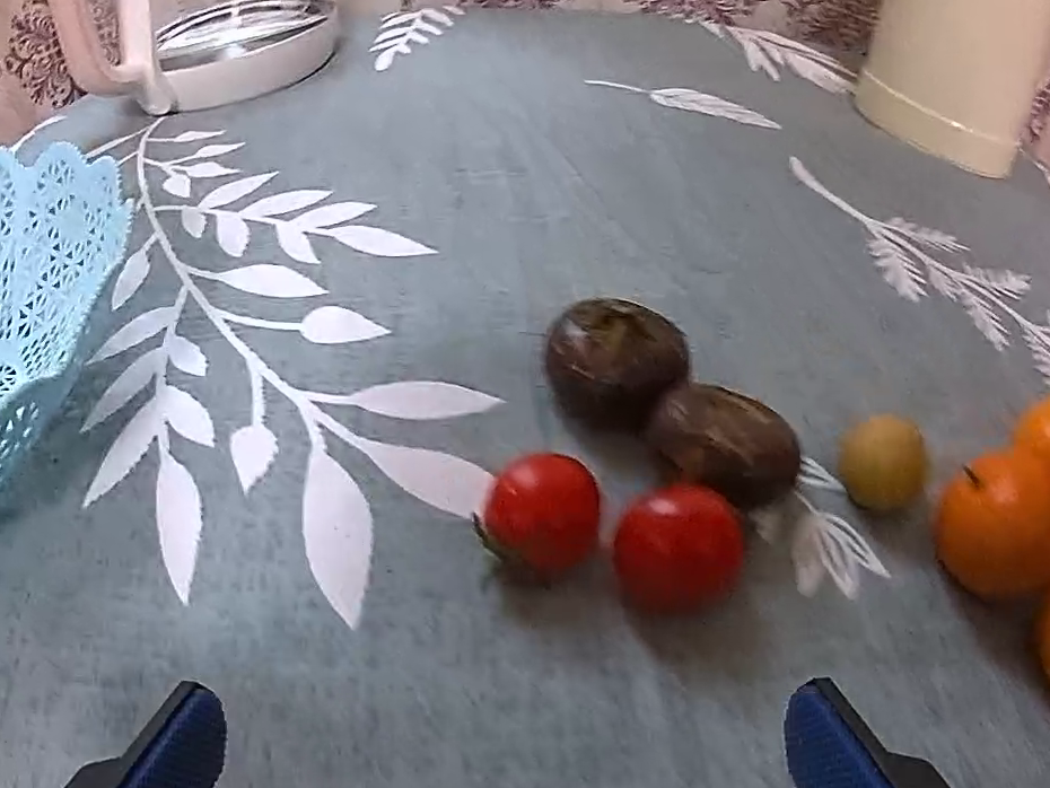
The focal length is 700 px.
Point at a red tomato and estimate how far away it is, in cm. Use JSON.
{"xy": [680, 545], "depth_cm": 14.1}
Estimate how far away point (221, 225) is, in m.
0.255
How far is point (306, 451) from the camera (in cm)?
18.1
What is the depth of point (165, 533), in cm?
16.4
